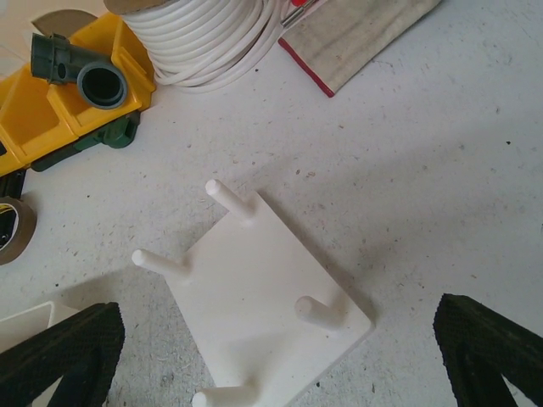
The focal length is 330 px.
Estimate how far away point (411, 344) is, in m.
0.216
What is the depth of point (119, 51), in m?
0.432
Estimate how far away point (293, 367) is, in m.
0.226
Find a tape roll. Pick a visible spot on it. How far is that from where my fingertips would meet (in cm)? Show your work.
Where the fingertips would meet: pixel (272, 315), depth ≈ 9.6 cm
Tape roll: pixel (25, 224), depth ≈ 46.1 cm
Ahead = object depth − fingertip depth = 46.1 − 9.6 = 36.5 cm
Right of the fingertips ≈ -34.5 cm
Down from the fingertips ≈ -0.2 cm
Distance = √(ahead² + right² + down²) = √(36.5² + (-34.5)² + (-0.2)²) = 50.2 cm
